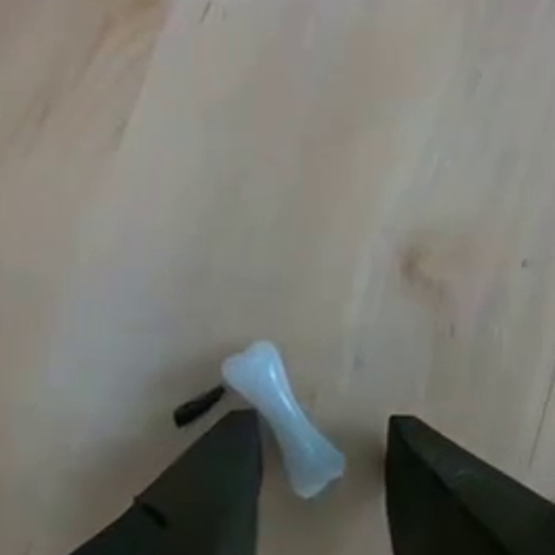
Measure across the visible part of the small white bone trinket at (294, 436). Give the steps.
True size ≈ 2.4 cm
Opposite edges: (242, 351), (325, 487)
Apparent size = √((325 − 242)² + (487 − 351)²) = 159 px
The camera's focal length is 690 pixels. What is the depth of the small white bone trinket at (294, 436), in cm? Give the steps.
Depth = focal length × true size / apparent size = 690 × 2.4 / 159 = 10.4 cm
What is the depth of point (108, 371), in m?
0.104
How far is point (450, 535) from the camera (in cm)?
7.9
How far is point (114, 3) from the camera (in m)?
0.110
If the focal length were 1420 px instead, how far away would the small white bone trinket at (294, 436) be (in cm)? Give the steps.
Depth = focal length × true size / apparent size = 1420 × 2.4 / 159 = 21.4 cm
